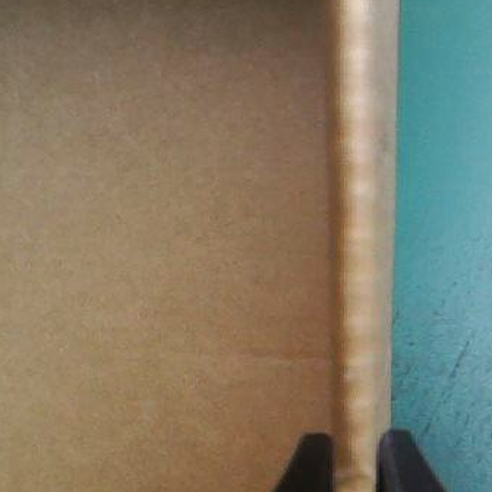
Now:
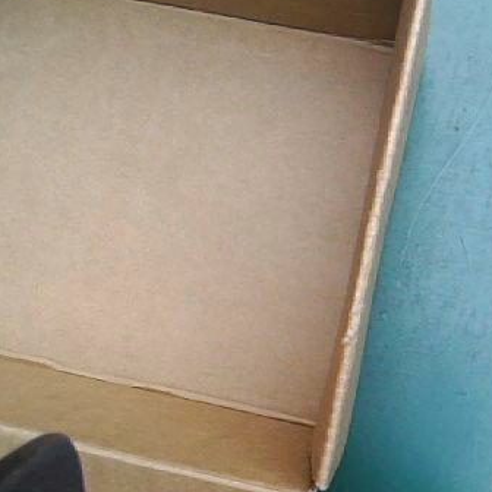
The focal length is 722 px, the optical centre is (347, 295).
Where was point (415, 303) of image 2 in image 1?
out of view
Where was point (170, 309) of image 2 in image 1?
out of view
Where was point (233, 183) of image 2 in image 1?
hidden
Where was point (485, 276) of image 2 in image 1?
out of view
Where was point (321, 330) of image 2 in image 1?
out of view
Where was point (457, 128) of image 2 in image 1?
out of view
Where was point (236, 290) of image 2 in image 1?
out of view
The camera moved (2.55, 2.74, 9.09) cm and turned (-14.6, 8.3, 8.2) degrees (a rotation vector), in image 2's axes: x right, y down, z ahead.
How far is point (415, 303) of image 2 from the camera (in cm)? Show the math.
Same point in image 1: out of view, so can't triangulate
Estimated depth: about 32.5 cm
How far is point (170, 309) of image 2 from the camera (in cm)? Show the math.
Same point in image 1: out of view, so can't triangulate
Estimated depth: about 33.0 cm
